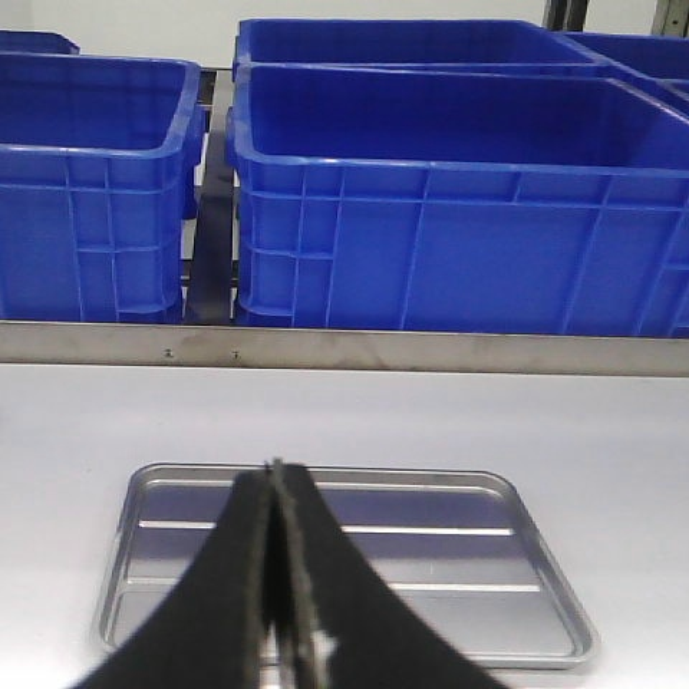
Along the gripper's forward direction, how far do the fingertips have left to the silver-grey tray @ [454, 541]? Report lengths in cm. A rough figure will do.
About 24 centimeters.
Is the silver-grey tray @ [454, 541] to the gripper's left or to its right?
Right.
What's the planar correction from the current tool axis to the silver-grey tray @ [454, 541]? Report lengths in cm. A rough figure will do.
Right 11 centimeters, then down 18 centimeters.
